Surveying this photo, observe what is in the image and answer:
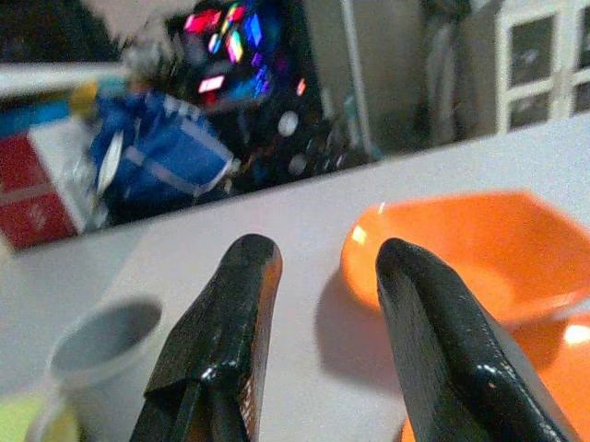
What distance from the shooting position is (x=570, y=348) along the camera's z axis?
24.8cm

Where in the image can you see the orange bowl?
(466, 243)

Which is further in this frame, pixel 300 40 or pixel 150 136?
pixel 300 40

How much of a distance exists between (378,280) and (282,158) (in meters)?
0.868

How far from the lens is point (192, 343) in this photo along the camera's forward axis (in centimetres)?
6.2

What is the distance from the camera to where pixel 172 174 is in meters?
0.747

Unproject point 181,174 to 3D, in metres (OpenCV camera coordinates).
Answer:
(-0.235, -0.091, 0.751)

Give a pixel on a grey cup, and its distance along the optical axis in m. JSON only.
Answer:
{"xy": [100, 348], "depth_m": 0.267}

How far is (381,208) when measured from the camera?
1.245 feet

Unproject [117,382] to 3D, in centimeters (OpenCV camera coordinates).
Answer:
(-10.7, 9.7, 22.1)

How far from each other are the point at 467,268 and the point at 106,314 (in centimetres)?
30.9

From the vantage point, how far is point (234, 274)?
0.076 m

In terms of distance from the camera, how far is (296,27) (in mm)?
1016

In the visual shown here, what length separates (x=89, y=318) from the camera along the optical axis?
27.2 centimetres

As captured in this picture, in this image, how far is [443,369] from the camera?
60mm

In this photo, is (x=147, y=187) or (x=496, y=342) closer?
(x=496, y=342)

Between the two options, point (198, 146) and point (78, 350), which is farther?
point (198, 146)

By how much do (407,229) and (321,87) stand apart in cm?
80.7
